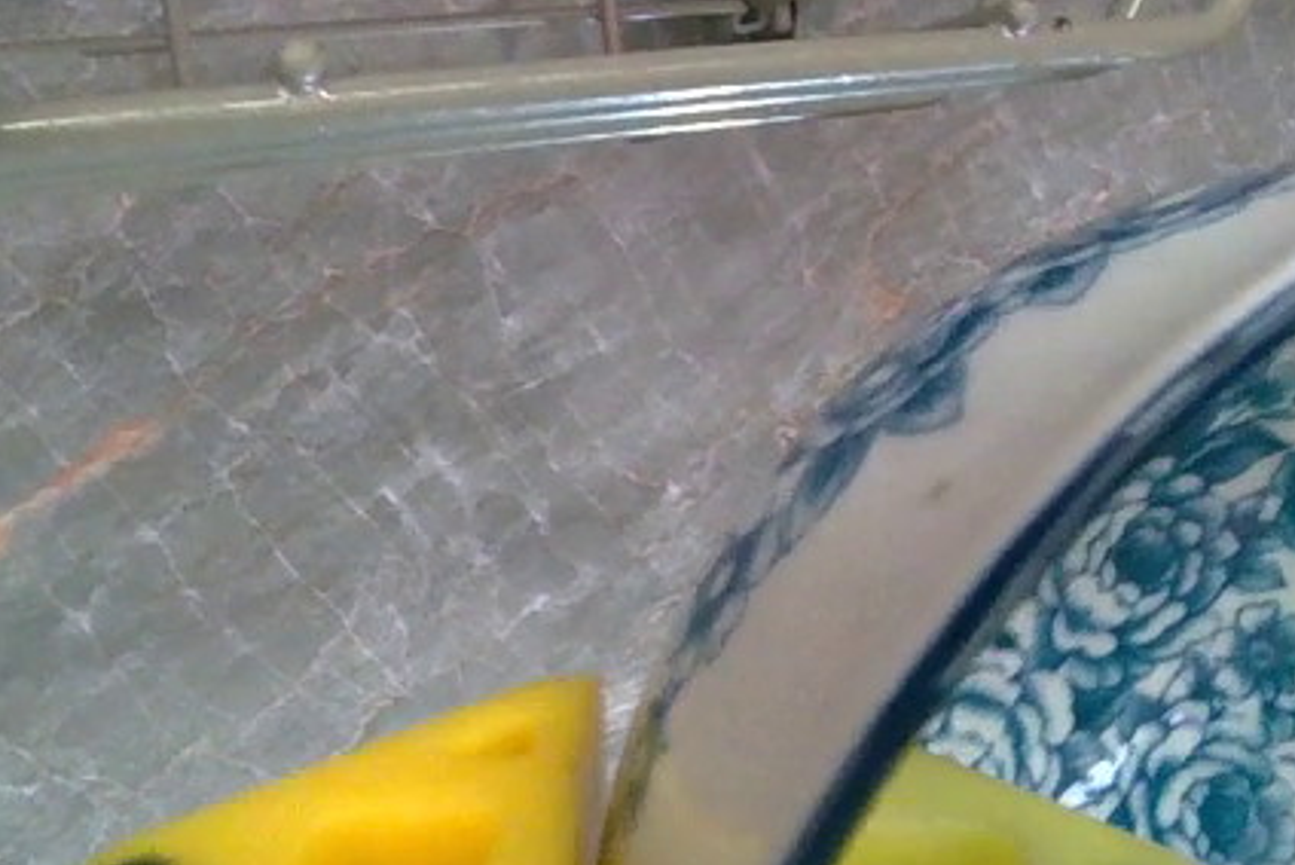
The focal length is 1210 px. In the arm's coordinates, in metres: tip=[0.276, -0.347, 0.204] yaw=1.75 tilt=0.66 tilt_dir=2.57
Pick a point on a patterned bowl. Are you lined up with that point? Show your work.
Patterned bowl: at (1088, 637)
Spot straight below the gripper: (279, 496)
Gap right in the picture ≈ 0.043 m
Gap up in the picture ≈ 0.004 m
Picture right, in the arm's axes = (cos(yaw), sin(yaw)) = (cos(1.75), sin(1.75)) = (-0.178, 0.984)
Picture up, in the arm's axes = (-sin(yaw), cos(yaw)) = (-0.984, -0.178)
Move = gap right × picture right + gap up × picture up = 0.043 × (-0.178, 0.984) + 0.004 × (-0.984, -0.178) = (-0.012, 0.042) m
New position = tip + move = (0.276, -0.347) + (-0.012, 0.042) = (0.264, -0.305) m
Length of the move = √((-0.012)² + 0.042²) = 0.044 m
Lined up (within 0.02 m)? 0.044 ≥ 0.02, so no
